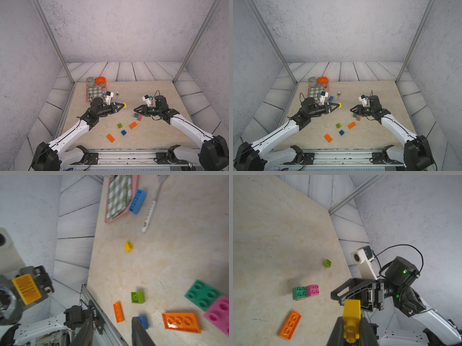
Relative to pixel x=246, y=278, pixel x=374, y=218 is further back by 48.6 centimetres.
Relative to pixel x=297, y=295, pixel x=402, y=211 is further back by 37.5 centimetres.
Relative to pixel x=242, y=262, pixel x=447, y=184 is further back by 30.2 centimetres.
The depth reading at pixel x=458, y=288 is 54.8 centimetres.
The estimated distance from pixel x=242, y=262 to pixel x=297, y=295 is 14.9 centimetres.
